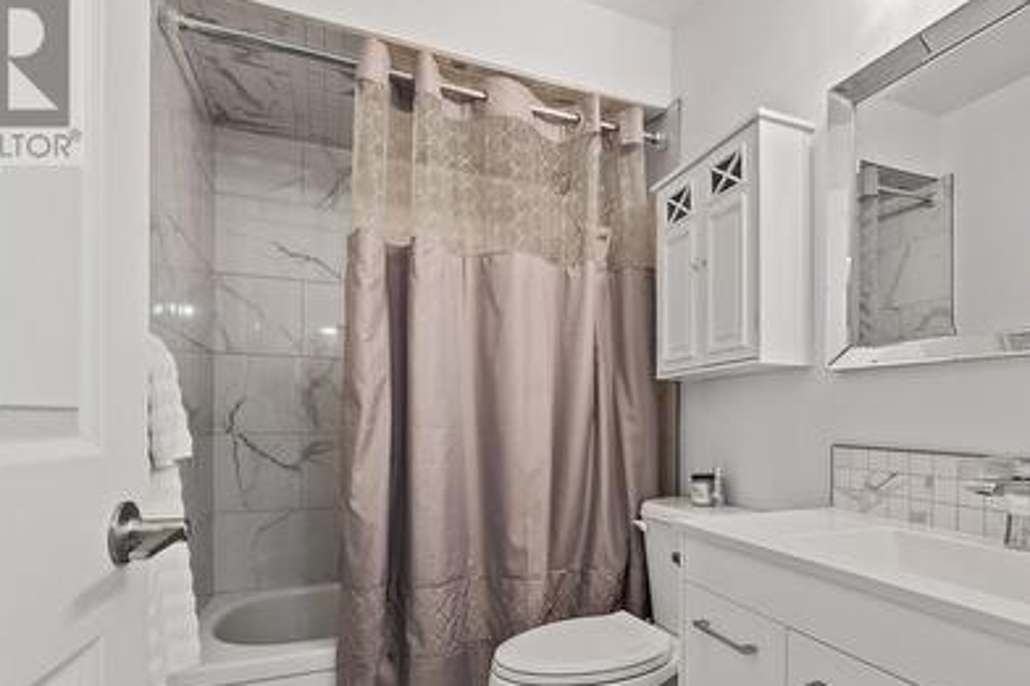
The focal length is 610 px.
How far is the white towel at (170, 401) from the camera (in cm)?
124.5
